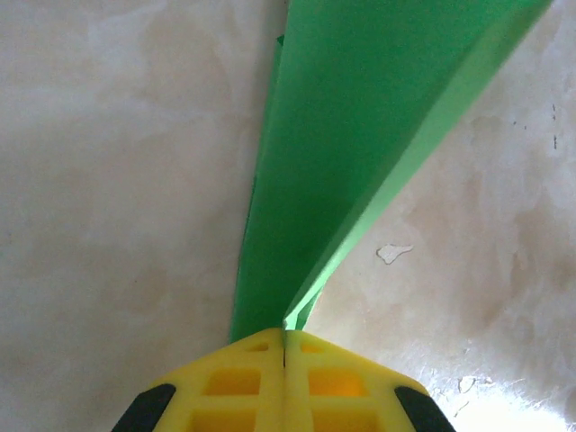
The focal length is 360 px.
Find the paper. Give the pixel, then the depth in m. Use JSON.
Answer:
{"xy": [360, 135], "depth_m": 0.105}

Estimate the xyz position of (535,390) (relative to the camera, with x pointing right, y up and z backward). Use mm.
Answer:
(124, -84, -171)

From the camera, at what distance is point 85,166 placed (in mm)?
82

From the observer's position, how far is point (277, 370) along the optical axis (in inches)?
2.70

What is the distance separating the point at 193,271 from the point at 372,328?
0.219 ft

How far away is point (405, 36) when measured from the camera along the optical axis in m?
0.107

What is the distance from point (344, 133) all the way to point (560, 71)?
0.140 meters

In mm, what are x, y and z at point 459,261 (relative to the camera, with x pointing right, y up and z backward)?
(72, -17, -142)

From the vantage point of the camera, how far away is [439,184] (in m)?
0.135

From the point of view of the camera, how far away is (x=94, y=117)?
83mm

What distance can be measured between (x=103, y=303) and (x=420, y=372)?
4.54 inches

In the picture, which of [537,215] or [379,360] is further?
[537,215]

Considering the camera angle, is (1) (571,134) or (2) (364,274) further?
(1) (571,134)

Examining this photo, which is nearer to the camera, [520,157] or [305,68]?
[305,68]

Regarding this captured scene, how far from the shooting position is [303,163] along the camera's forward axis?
10.4 centimetres

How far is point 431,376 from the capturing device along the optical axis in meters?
0.138

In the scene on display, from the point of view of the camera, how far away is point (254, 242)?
0.102 meters
